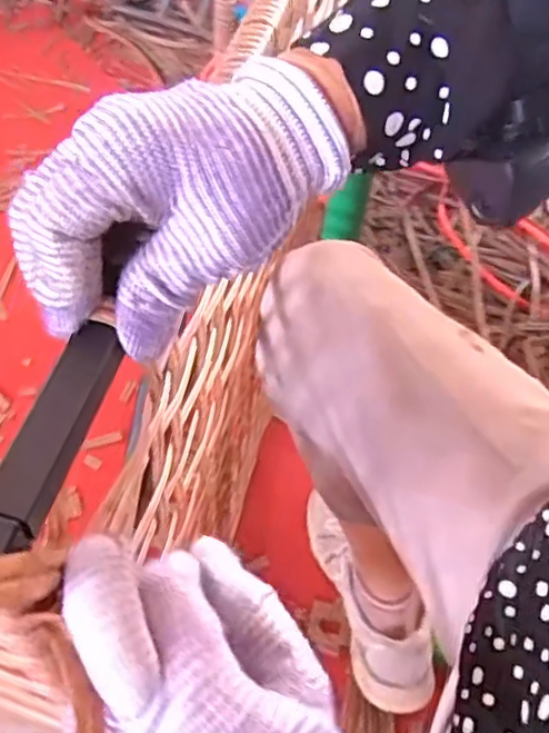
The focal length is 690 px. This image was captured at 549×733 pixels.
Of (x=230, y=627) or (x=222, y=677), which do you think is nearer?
(x=222, y=677)

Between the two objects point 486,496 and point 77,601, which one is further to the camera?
point 486,496

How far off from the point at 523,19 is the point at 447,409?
307 millimetres

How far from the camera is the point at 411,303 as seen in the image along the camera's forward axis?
0.543 metres

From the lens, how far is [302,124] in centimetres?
21.7

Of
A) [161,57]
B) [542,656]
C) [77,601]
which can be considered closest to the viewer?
[77,601]

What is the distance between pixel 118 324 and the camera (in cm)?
21.9

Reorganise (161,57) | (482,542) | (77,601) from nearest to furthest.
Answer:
(77,601) → (482,542) → (161,57)

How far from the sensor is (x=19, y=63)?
1316 mm

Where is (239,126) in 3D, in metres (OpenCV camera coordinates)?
(-0.011, -0.074, 0.204)

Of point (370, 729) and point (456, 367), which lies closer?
point (456, 367)

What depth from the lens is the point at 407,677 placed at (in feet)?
2.334

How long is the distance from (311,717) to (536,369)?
2.757 ft

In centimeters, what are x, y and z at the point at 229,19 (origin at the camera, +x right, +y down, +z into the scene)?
(-4.5, -35.7, 66.8)

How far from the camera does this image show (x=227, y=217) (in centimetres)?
20.4

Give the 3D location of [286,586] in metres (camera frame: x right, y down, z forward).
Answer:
(0.010, 0.237, 0.825)

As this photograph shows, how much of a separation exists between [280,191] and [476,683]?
0.233 m

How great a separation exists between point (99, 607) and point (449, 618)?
32.5 cm

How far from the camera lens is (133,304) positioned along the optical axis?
0.717 ft

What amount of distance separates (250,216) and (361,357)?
0.327m

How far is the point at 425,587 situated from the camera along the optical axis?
1.609 feet

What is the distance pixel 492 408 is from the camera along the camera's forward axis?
483 millimetres

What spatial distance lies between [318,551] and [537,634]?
52.4 cm
